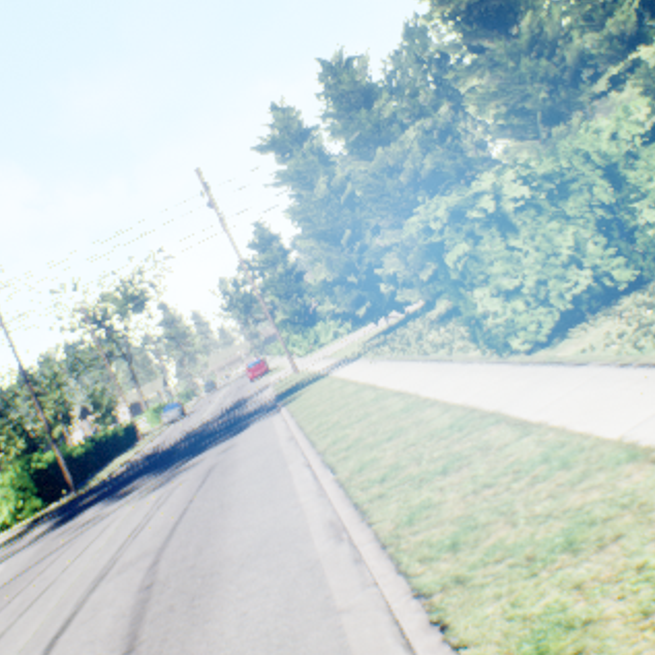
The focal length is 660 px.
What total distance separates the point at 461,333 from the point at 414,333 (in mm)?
6129

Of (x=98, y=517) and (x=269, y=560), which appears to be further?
(x=98, y=517)

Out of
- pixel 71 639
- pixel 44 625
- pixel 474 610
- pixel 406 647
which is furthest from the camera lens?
pixel 44 625

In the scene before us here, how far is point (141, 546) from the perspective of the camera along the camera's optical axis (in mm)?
12178

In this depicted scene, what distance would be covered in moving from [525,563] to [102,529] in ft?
47.6

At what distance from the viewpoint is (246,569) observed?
25.3 ft

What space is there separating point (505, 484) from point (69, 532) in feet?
57.1

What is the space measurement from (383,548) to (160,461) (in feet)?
75.3

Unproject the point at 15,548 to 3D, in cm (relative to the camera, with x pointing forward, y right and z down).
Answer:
(2360, -1016, 689)

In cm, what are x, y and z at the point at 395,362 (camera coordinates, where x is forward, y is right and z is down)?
(1766, 182, 74)

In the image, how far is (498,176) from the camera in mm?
10147

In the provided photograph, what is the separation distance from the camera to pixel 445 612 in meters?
4.30

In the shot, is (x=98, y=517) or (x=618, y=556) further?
(x=98, y=517)

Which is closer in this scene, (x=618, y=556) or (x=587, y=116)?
(x=618, y=556)

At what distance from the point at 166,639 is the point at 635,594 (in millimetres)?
4855

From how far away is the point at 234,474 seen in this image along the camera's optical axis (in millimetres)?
14552

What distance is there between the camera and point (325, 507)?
27.7 feet

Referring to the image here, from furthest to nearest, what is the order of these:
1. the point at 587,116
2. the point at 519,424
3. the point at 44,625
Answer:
1. the point at 587,116
2. the point at 44,625
3. the point at 519,424

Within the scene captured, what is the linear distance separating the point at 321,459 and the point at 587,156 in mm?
6486

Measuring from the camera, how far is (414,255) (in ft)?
66.4

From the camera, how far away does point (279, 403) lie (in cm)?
2346

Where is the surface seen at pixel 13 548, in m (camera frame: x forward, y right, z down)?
(23.99, -10.40, 7.00)

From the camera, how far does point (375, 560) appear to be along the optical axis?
18.5 feet
